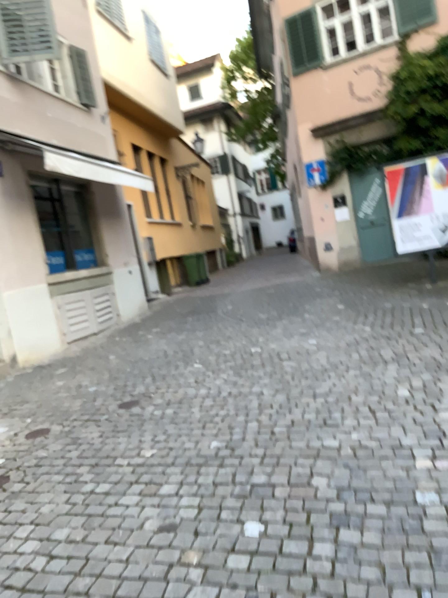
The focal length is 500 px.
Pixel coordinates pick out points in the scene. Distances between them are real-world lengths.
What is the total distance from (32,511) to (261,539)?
1315mm

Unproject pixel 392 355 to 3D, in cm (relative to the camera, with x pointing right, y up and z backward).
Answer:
(153, -57, -456)

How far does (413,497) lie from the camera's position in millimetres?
2412

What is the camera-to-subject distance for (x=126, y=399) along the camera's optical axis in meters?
4.45

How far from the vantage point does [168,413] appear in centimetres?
395

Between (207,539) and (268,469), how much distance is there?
67cm

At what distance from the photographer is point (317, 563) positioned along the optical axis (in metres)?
2.02

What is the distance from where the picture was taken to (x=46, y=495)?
290 cm

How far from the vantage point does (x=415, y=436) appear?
118 inches

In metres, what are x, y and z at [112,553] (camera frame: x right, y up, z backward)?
(-0.50, -1.17, -2.25)

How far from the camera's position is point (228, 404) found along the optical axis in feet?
13.1

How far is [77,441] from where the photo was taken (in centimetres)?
364

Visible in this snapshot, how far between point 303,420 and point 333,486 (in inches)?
35.0

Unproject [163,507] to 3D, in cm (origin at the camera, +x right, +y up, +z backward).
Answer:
(-30, -110, -258)

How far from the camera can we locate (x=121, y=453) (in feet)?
10.9
